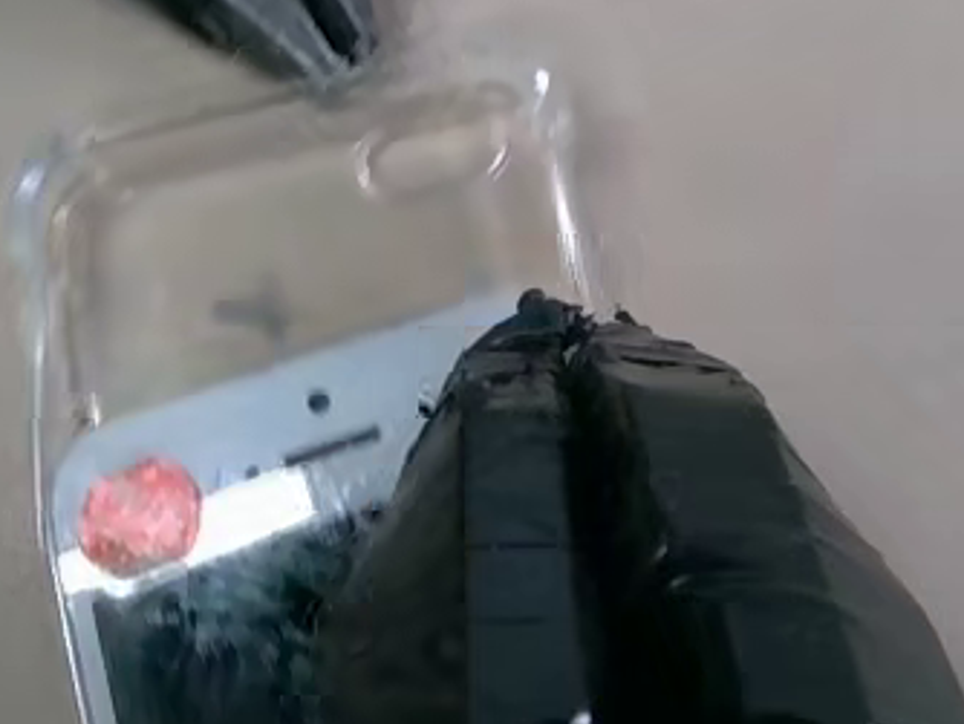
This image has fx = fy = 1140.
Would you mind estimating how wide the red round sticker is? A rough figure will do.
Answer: 11 mm
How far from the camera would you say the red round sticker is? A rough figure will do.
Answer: 101 mm
